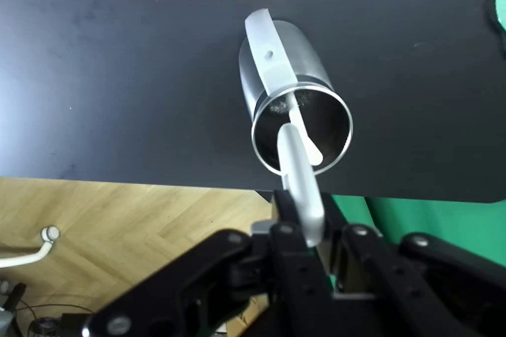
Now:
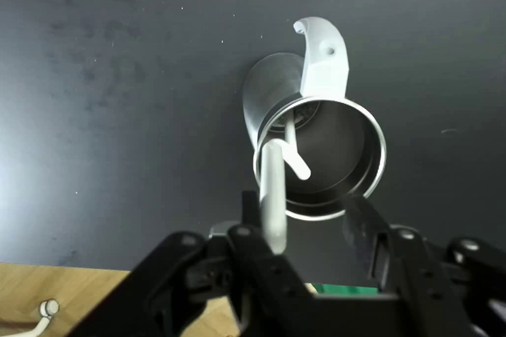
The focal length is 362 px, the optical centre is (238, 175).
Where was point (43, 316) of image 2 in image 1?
[45, 241]
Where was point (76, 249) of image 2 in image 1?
[74, 163]
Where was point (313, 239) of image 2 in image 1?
hidden
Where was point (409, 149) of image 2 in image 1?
[383, 63]
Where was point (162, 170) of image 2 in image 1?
[151, 86]
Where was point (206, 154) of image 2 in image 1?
[192, 69]
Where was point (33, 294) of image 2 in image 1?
[34, 222]
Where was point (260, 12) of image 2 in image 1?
out of view
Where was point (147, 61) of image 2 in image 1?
out of view
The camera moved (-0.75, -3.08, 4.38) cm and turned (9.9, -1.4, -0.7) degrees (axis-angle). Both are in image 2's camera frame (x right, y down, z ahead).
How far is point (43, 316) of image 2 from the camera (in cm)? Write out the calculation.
Same point in image 1: (45, 241)
Lens distortion: small
With the camera's turn undone = (45, 241) rotated by (-9.9, 1.4, 0.7) degrees = (46, 305)
Disparity in y = 305 - 316 = -11 px
Pixels from centre = 305 - 175 = 130 px
Depth = (focal length * move down - pixels from centre * move ahead) / disparity = (362 * (-3.08) - 130 * 4.38) / (-11) = (-1114.96 - 569.4) / (-11) = -1684.36 / (-11) = 153.1 cm
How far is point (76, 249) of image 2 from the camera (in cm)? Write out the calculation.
Same point in image 1: (74, 163)
Lens distortion: small
With the camera's turn undone = (74, 163) rotated by (-9.9, 1.4, 0.7) degrees = (83, 224)
Disparity in y = 224 - 249 = -25 px
Pixels from centre = 224 - 175 = 49 px
Depth = (focal length * move down - pixels from centre * move ahead) / disparity = (362 * (-3.08) - 49 * 4.38) / (-25) = (-1114.96 - 214.62) / (-25) = -1329.58 / (-25) = 53.2 cm
